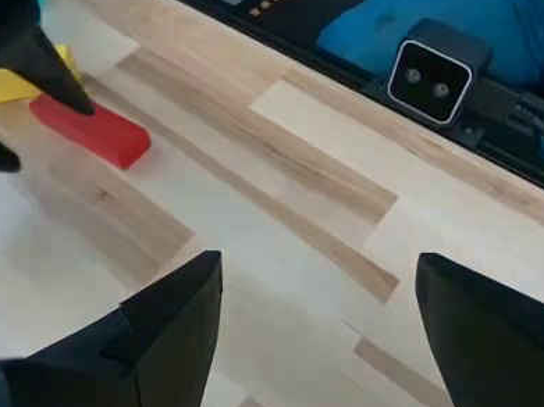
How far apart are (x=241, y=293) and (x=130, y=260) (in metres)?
0.061

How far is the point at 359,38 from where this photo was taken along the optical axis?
699 mm

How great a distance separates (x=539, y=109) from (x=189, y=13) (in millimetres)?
252

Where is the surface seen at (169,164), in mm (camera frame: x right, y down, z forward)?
(-61, -23, 268)

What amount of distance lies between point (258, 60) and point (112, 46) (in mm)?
107

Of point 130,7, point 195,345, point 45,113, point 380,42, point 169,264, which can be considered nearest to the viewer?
point 195,345

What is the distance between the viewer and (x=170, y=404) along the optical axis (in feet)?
0.230

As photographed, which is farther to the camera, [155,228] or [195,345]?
[155,228]

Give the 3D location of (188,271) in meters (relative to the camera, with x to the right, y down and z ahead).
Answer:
(-0.017, 0.013, 0.090)

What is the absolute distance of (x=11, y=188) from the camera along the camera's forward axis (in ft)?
0.852

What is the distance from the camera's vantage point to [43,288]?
0.228 metres

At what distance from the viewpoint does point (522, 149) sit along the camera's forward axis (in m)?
0.265

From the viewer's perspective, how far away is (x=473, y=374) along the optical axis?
79mm

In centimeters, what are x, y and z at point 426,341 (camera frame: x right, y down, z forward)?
(7.2, 6.4, 21.1)

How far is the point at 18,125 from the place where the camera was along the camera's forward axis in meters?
0.285

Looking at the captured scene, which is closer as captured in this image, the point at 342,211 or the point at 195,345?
the point at 195,345

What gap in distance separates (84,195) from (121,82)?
9.1cm

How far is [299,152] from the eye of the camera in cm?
27.1

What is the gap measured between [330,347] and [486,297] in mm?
143

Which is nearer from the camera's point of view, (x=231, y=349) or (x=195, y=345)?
(x=195, y=345)

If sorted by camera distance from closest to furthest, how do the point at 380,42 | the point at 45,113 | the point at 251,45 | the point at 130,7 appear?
the point at 45,113
the point at 251,45
the point at 130,7
the point at 380,42

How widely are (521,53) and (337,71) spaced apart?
0.527m

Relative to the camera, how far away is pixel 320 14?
1.619 metres
